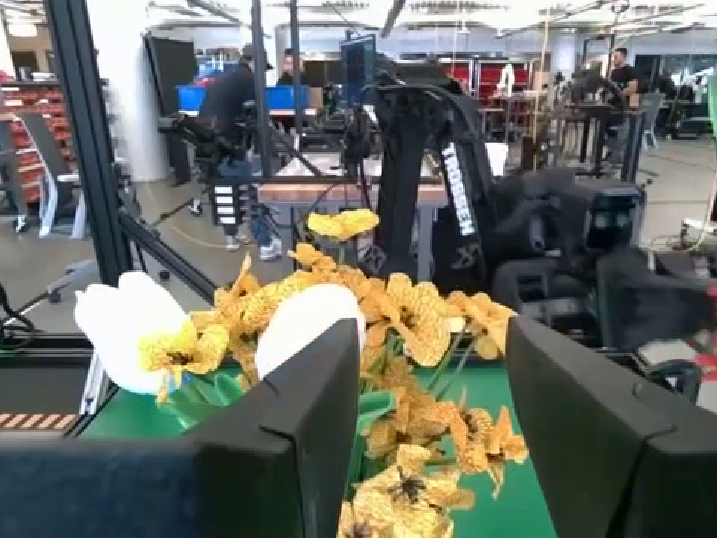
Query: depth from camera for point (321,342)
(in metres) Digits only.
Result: 0.090
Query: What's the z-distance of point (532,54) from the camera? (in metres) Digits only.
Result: 4.586
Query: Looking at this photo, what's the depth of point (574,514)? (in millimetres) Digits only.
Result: 75
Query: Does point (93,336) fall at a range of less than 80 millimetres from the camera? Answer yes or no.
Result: no
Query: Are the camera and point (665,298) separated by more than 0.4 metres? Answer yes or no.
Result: no
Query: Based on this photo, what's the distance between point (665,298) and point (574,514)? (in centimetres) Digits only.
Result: 25.6
